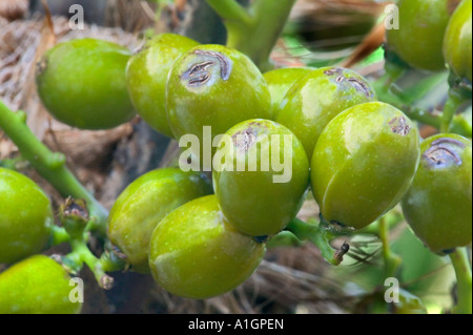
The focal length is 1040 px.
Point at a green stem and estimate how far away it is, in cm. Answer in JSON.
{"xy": [316, 239], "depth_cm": 35.3}
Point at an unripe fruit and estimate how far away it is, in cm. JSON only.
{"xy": [364, 163], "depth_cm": 33.4}
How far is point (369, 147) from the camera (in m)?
0.333
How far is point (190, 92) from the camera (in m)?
0.359
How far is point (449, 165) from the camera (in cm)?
37.8
